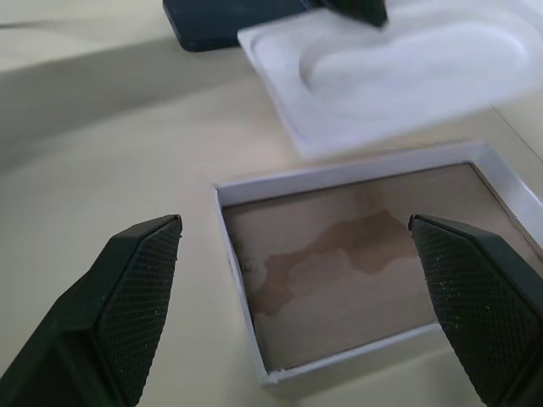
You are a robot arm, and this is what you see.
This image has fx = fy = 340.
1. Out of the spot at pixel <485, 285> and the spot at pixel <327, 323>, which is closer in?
the spot at pixel <485, 285>
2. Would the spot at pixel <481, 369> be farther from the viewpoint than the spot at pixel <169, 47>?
nope
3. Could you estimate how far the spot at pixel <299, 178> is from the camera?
7.8 in
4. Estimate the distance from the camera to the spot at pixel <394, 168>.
8.5 in
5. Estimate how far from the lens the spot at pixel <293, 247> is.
7.3 in
